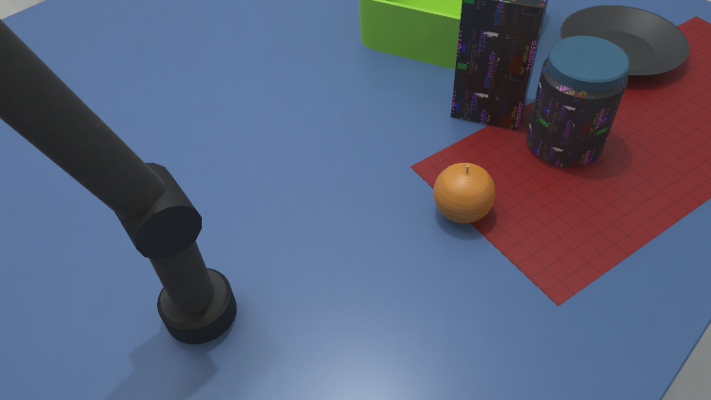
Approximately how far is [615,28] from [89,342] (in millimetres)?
798

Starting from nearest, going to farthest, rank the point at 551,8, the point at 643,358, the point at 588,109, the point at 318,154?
1. the point at 643,358
2. the point at 588,109
3. the point at 318,154
4. the point at 551,8

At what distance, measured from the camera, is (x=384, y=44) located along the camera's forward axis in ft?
2.81

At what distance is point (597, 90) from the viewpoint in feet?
2.00

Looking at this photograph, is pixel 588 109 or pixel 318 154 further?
pixel 318 154

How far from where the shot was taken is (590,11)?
2.872 feet

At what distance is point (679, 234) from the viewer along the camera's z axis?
62.5 centimetres

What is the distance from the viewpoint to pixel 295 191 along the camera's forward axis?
0.69 metres

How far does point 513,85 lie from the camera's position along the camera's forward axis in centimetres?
69.5

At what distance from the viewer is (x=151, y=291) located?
0.61 meters

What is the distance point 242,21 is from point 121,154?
58.4 cm

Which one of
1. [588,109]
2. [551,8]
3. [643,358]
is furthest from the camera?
[551,8]

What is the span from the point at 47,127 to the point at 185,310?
0.23 meters

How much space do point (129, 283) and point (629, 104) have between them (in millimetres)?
637

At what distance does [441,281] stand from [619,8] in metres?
0.55

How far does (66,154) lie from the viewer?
1.234 ft

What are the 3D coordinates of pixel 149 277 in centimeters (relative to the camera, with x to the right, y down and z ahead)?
(-21.1, 8.0, 61.8)

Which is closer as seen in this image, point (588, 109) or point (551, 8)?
point (588, 109)

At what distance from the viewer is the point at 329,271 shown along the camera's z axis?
613mm

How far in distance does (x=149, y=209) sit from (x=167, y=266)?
0.238ft

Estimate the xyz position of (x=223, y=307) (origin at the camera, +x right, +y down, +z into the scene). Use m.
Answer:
(-0.121, 0.098, 0.551)

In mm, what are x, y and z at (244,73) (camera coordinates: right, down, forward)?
(-155, -176, 844)
